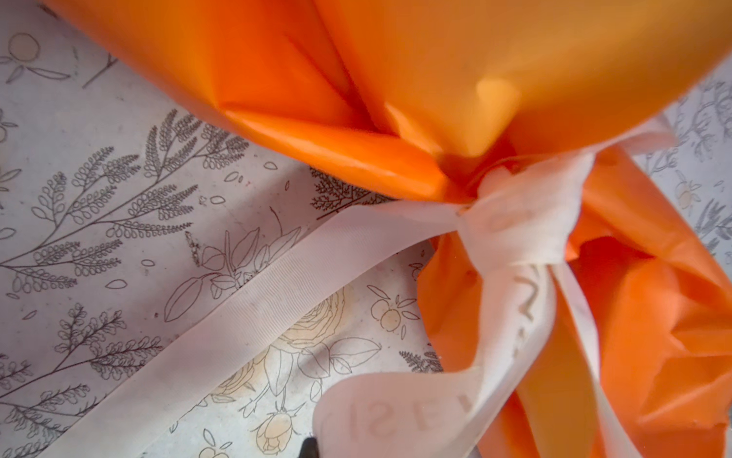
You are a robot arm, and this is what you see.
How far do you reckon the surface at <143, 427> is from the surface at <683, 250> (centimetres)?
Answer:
21
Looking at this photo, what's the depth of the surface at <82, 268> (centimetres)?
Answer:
10
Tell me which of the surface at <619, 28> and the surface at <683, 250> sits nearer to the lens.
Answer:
surface at <619, 28>
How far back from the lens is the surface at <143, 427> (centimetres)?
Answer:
11
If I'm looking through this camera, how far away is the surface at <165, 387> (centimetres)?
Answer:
12
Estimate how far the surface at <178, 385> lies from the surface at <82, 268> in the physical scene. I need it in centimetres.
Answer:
5
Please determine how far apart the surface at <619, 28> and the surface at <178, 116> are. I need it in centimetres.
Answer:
12
